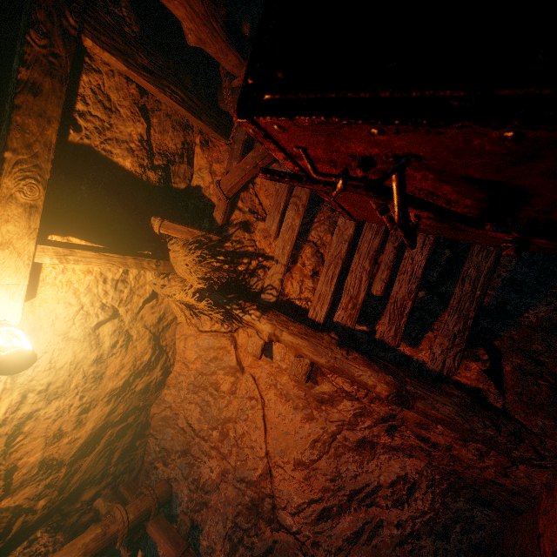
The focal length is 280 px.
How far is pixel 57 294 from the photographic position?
2996mm

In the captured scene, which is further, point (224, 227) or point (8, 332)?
point (224, 227)

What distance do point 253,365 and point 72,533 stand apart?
12.3 feet

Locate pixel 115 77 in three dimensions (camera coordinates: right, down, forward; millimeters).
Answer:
(-1632, -2015, 2785)

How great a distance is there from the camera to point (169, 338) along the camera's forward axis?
4.48 meters

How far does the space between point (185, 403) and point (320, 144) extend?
16.0ft

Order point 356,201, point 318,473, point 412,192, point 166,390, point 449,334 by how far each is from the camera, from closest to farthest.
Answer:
point 412,192 → point 356,201 → point 449,334 → point 318,473 → point 166,390

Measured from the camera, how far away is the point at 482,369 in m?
2.52

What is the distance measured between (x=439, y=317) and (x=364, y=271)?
902mm

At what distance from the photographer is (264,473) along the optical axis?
3.83 metres

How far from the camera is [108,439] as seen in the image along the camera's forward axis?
4.16 metres

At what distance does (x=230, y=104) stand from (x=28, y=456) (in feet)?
15.5

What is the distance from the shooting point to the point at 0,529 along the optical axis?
3.07 metres

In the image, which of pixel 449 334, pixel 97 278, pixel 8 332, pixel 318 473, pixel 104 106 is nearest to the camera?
pixel 8 332

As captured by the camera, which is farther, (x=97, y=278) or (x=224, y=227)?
(x=224, y=227)

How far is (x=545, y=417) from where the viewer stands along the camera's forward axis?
7.05ft

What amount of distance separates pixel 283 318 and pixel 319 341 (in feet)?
1.72

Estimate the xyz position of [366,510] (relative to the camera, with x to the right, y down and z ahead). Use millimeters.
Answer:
(1070, 2809, 3373)

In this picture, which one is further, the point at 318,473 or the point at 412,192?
the point at 318,473

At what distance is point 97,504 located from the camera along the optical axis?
14.0 feet

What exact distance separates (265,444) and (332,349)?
1.95 m

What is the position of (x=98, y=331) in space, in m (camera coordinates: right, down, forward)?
(-2.26, 0.66, 3.50)

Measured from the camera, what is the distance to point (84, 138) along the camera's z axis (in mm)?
2795
